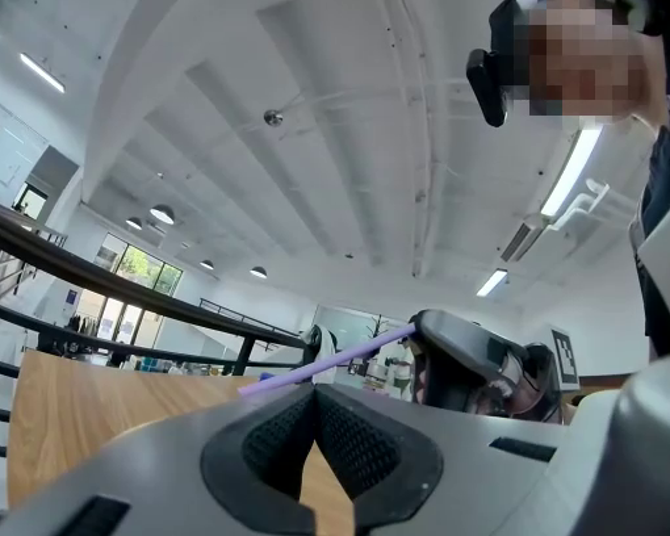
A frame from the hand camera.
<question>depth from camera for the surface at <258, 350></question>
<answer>I'd say 5.24 m.</answer>
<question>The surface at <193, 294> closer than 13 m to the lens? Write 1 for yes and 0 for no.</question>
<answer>1</answer>
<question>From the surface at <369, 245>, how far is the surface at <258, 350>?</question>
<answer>Around 4.34 m, point to point.</answer>
